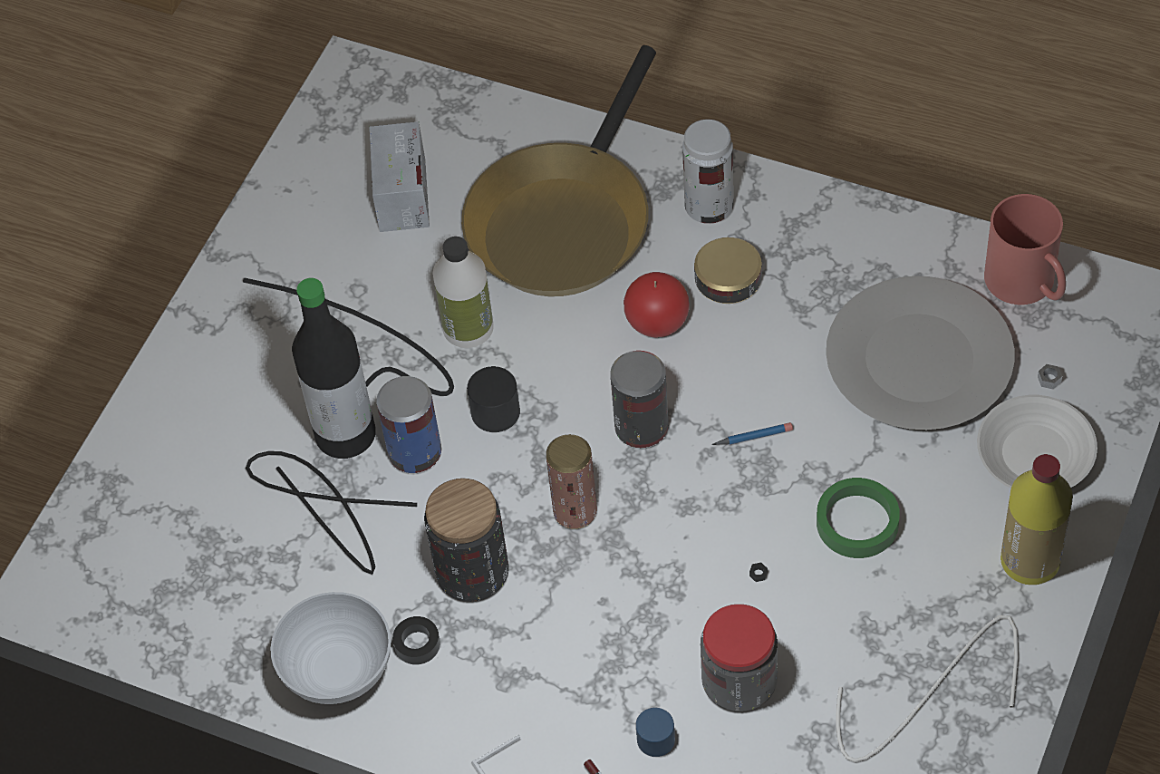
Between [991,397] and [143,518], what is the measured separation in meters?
1.041

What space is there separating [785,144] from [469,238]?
103.2 centimetres

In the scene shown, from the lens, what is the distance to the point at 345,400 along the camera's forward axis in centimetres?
304.2

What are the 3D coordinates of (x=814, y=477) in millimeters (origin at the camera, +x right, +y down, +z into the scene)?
(282, 109, 3086)

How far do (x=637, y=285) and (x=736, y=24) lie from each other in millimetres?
1256

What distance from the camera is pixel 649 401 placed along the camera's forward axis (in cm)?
303.7

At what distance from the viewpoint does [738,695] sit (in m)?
2.878

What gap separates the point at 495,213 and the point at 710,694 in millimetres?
761

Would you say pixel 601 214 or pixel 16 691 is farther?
pixel 601 214

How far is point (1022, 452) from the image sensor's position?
3.083m

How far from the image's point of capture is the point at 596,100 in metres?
4.242

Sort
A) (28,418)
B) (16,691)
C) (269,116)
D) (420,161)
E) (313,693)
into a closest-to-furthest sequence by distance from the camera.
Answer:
(16,691) < (313,693) < (420,161) < (28,418) < (269,116)

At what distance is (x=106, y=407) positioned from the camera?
3.204m

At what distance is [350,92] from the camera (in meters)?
3.471

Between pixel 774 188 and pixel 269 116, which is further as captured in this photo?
pixel 269 116

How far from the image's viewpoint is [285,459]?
3145 millimetres

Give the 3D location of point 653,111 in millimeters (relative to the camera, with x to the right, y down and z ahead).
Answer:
(122, -453, 4220)

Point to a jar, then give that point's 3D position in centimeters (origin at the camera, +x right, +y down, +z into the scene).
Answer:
(708, 171), at (16.1, -27.0, 321.5)
